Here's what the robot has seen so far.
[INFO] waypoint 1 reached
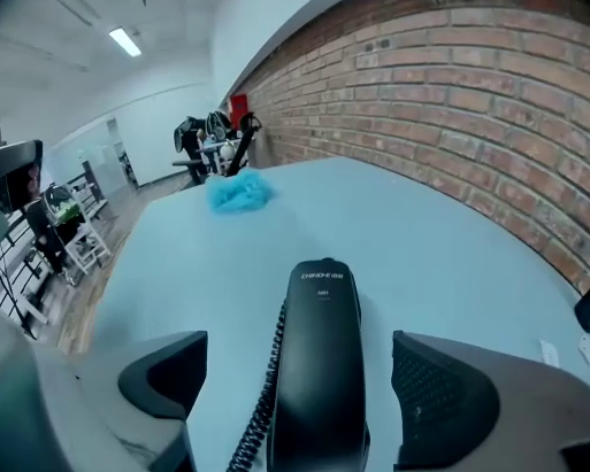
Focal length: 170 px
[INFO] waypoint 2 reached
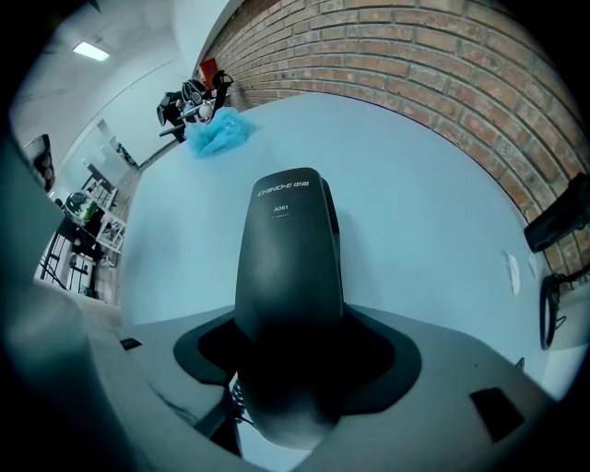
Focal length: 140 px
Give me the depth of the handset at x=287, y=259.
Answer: It's 3.5 inches away.
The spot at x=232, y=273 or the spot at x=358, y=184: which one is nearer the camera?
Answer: It's the spot at x=232, y=273.
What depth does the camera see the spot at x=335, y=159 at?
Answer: Depth: 7.2 inches.
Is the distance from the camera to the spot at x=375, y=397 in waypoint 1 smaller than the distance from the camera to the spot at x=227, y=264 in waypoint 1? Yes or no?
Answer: Yes
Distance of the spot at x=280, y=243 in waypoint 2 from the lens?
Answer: The camera is 3.7 inches from the spot at x=280, y=243 in waypoint 2.
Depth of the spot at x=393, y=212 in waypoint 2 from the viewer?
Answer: Approximately 5.2 inches.
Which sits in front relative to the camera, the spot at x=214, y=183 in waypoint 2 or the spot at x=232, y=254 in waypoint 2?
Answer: The spot at x=232, y=254 in waypoint 2.
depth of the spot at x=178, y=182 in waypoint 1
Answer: 134.8 inches.
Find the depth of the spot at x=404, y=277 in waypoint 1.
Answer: Roughly 7.5 inches from the viewpoint.
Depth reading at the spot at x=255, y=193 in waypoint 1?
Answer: That's 14.6 inches.
